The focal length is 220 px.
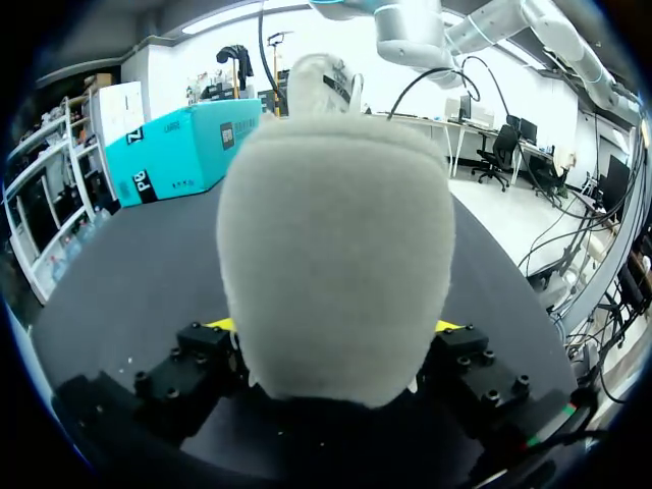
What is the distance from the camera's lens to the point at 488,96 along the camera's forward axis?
2.22 m

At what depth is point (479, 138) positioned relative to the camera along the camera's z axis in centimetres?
257.3

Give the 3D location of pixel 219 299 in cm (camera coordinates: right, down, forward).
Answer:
(-8.7, 4.6, 14.7)

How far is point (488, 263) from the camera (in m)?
0.17

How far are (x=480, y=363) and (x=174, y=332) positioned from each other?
0.601 ft

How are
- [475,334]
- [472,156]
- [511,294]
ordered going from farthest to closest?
[472,156]
[511,294]
[475,334]

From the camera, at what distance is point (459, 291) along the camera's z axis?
14.7 cm

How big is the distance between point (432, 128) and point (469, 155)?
32.31 inches

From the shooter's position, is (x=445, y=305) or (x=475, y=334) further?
(x=445, y=305)

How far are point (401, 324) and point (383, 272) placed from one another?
1.5 centimetres

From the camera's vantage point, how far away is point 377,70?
2208 millimetres

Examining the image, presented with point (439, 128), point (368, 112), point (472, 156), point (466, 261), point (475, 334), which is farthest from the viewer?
point (472, 156)

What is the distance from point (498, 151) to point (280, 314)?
3.21 meters

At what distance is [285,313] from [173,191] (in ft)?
1.32

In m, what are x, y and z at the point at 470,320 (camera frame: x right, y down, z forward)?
(0.101, 0.059, 0.124)

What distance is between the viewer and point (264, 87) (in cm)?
214.7

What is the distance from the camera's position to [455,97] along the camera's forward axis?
7.721ft

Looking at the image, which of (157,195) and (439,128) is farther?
(439,128)

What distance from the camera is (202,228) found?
230 millimetres

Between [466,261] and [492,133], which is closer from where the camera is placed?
[466,261]

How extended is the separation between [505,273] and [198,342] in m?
0.24

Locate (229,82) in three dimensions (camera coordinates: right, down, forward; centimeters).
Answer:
(-136.9, -213.2, 207.9)

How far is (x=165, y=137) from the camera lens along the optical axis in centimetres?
24.9
